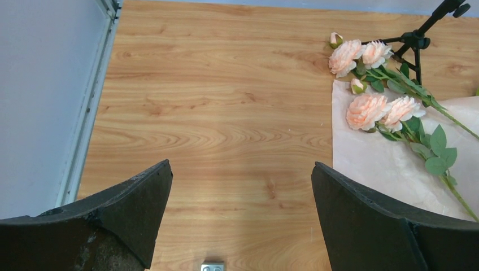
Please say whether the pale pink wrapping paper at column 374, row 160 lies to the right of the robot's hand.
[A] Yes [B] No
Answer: [A] Yes
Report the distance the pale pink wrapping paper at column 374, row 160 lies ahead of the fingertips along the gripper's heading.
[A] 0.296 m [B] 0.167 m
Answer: [B] 0.167 m
